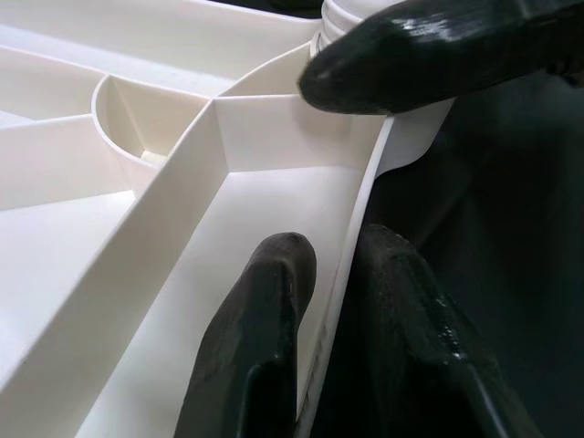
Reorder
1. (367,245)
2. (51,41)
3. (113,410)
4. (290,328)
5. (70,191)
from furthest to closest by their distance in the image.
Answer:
(51,41) > (70,191) > (113,410) > (367,245) > (290,328)

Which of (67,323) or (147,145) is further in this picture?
(147,145)

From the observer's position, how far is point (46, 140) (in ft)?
0.448

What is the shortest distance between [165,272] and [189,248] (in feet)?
0.046

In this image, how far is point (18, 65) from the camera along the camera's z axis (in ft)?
0.519

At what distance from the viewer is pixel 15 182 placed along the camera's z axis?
0.148 m

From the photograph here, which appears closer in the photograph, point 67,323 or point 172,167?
point 67,323

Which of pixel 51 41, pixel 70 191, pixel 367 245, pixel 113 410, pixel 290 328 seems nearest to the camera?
pixel 290 328

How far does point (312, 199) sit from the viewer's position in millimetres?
157

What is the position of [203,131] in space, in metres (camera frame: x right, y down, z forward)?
(-0.036, -0.033, 0.142)

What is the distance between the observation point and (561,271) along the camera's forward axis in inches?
5.07

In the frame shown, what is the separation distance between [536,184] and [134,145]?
0.168 m

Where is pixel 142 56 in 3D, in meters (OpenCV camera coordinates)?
(-0.082, -0.087, 0.199)

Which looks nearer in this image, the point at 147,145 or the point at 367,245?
the point at 367,245

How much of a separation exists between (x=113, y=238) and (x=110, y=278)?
12 millimetres

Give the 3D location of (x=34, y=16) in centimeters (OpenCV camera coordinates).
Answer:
(-14.0, -10.7, 19.8)

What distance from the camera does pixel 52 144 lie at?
138 millimetres

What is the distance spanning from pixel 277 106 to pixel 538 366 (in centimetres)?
12.2

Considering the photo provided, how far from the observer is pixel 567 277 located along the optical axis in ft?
0.418

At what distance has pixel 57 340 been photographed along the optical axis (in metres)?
0.092

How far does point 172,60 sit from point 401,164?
0.134 metres

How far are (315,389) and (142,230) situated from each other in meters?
0.076

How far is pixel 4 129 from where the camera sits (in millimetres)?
131
